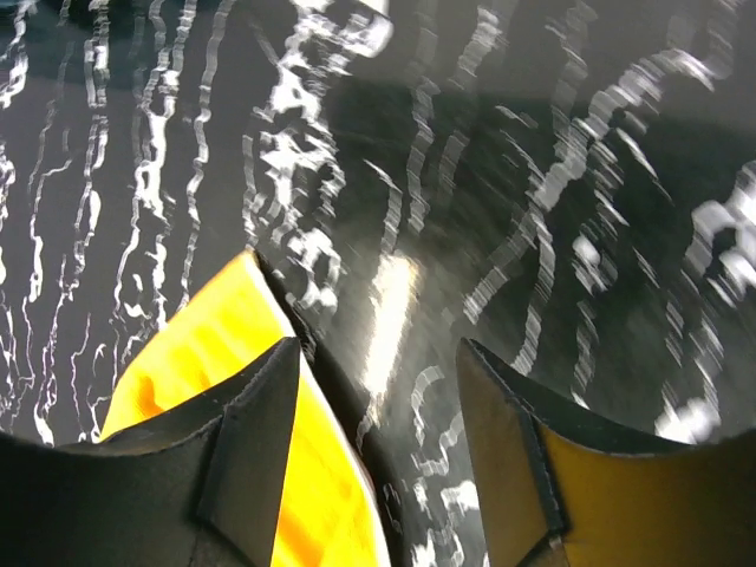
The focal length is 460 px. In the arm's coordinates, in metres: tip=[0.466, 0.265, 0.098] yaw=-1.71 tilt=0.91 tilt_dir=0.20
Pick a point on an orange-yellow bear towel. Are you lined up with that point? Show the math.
Orange-yellow bear towel: at (328, 525)
Spot straight below the gripper: (448, 322)
Gap right in the image ≈ -0.065 m
Gap up in the image ≈ -0.113 m
Image right, in the arm's axes = (cos(yaw), sin(yaw)) = (cos(-1.71), sin(-1.71)) = (-0.139, -0.990)
Image up, in the arm's axes = (-sin(yaw), cos(yaw)) = (0.990, -0.139)
Move = gap right · image right + gap up · image up = -0.065 · (-0.139, -0.990) + (-0.113) · (0.990, -0.139) = (-0.103, 0.080) m
New position = tip + move = (0.466, 0.265) + (-0.103, 0.080) = (0.363, 0.345) m
Length of the move = √((-0.103)² + 0.080²) = 0.130 m
Lined up (within 0.02 m)? 0.130 ≥ 0.02, so no
